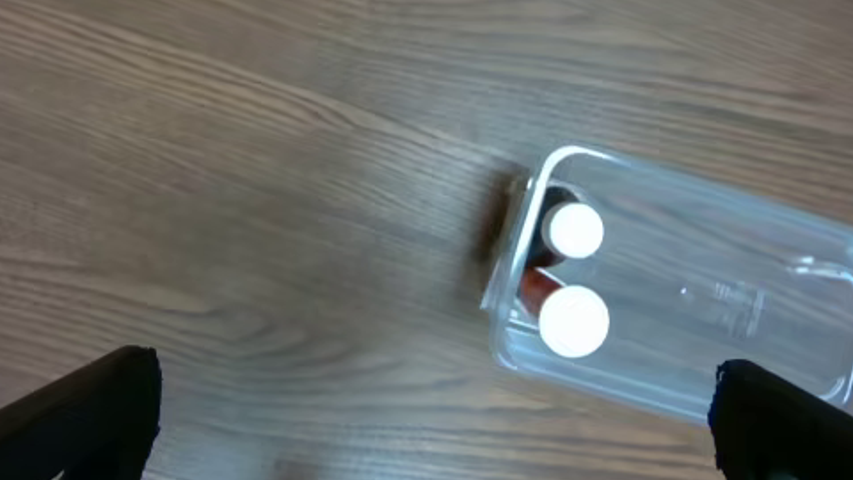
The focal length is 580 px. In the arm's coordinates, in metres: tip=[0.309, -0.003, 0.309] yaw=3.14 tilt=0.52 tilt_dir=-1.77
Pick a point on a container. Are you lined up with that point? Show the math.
Container: pixel (729, 278)
Spot straight below the gripper: (383, 245)
Offset right in the picture ≈ 0.262 m
Offset up in the picture ≈ -0.025 m
Picture right, in the arm's axes = (cos(yaw), sin(yaw)) = (cos(3.14), sin(3.14)) = (-1.000, 0.002)
Picture up, in the arm's axes = (-sin(yaw), cos(yaw)) = (-0.002, -1.000)
Move = offset right × picture right + offset up × picture up = 0.262 × (-1.000, 0.002) + (-0.025) × (-0.002, -1.000) = (-0.262, 0.026) m
Goal = tip + move = (0.309, -0.003) + (-0.262, 0.026) = (0.047, 0.023) m
Distance to move = √((-0.262)² + 0.026²) = 0.263 m
Lined up (within 0.02 m)? 0.263 ≥ 0.02, so no
